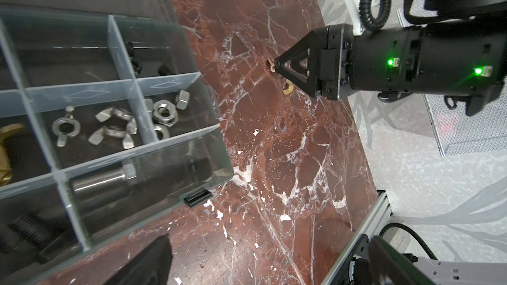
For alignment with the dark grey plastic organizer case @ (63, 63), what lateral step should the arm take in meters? 0.216 meters to the left
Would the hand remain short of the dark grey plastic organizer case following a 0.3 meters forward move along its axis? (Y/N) N
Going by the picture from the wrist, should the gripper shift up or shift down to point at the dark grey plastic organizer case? Up
